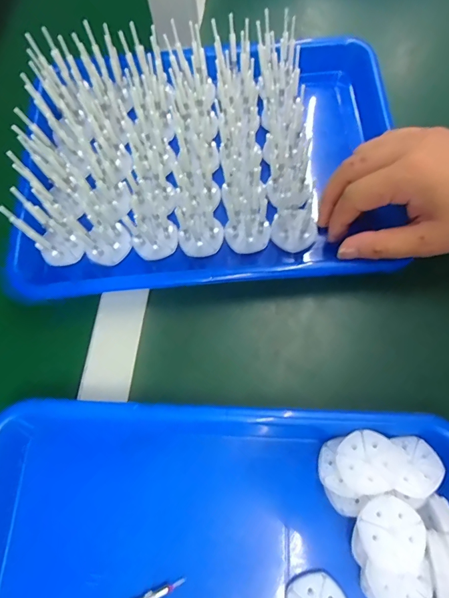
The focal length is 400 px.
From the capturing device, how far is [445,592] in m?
0.226

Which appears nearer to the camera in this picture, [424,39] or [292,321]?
[292,321]

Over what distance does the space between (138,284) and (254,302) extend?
9.7 centimetres

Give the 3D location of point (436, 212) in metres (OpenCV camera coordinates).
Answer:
(0.143, -0.059, 0.264)

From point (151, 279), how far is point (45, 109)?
17.7 centimetres

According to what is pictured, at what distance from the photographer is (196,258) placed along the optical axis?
1.111ft

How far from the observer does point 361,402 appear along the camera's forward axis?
31.6 centimetres

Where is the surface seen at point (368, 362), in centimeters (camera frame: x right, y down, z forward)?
(11.7, 5.1, 32.1)

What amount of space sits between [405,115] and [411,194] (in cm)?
36.1

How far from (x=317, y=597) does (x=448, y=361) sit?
0.617ft

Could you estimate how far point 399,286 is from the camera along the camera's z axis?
33.3cm

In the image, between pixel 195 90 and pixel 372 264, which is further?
pixel 195 90

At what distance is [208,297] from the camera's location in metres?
0.337

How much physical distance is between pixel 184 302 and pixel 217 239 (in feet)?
0.198

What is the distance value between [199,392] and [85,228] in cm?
16.7

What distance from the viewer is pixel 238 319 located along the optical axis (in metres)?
0.339

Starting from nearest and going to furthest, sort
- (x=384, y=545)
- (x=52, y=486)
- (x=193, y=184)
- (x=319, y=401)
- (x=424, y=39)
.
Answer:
1. (x=384, y=545)
2. (x=52, y=486)
3. (x=319, y=401)
4. (x=193, y=184)
5. (x=424, y=39)

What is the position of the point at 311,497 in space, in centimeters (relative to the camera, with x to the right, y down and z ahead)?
(6.2, 14.2, 28.7)

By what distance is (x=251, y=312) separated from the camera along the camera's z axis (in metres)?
0.340

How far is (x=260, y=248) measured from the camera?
338 millimetres

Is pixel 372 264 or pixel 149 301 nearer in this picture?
pixel 372 264

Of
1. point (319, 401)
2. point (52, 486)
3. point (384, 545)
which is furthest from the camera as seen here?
point (319, 401)

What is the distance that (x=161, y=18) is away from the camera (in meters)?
0.394
